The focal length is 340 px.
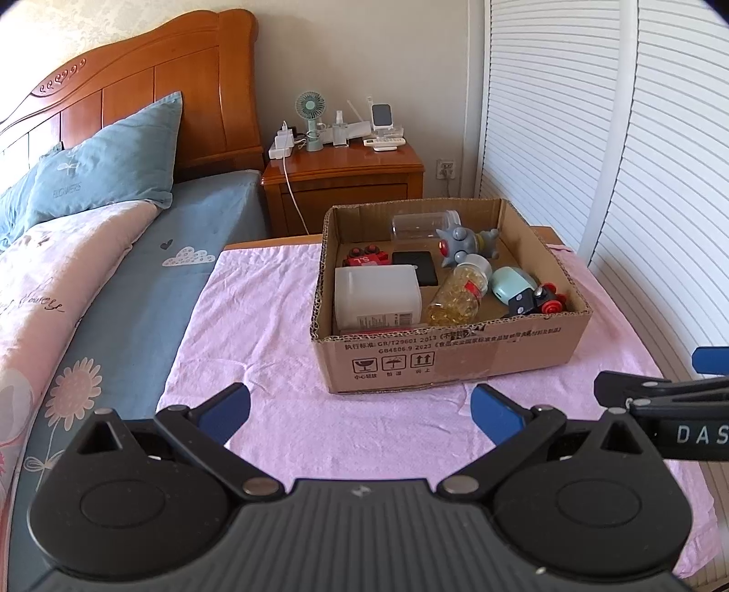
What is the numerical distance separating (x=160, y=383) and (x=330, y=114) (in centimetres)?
109.3

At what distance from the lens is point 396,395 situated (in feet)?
1.01

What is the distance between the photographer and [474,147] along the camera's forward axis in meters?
1.25

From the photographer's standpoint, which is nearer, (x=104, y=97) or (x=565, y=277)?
(x=565, y=277)

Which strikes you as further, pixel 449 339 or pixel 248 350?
pixel 248 350

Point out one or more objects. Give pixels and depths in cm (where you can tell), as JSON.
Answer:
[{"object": "pink cloth", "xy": [283, 319], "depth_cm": 39.4}, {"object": "wooden nightstand", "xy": [346, 182], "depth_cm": 94.7}, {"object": "pink quilt", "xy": [50, 283]}, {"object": "clear jar", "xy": [419, 226]}, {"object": "cardboard box", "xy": [456, 360], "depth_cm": 28.5}, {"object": "black flat case", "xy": [417, 267]}]

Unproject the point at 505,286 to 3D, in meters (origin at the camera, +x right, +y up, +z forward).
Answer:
(0.161, 0.022, 0.352)

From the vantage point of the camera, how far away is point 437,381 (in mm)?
305

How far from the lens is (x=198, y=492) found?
53 mm

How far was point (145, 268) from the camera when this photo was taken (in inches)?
25.59

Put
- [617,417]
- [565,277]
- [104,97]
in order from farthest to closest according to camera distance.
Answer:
[104,97] → [565,277] → [617,417]

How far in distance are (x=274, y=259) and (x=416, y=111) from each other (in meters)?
1.03

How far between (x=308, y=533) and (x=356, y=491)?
0.01 meters

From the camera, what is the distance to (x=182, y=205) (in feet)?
2.86

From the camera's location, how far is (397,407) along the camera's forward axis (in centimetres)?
29.9

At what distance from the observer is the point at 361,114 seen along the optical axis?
3.774 feet

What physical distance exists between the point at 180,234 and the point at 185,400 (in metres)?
0.58

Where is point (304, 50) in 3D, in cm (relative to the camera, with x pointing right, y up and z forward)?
(-20.1, 92.1, 96.2)
